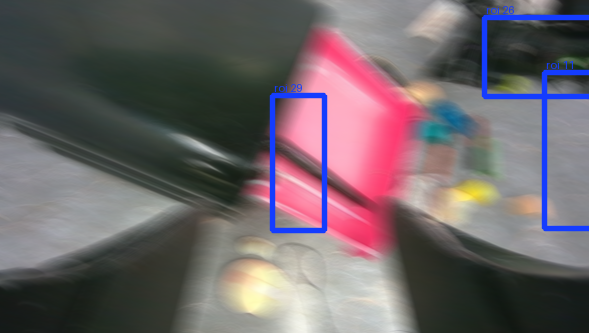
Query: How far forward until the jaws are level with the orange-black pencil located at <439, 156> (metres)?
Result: 0.234 m
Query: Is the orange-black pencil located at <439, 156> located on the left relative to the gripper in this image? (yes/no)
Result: no
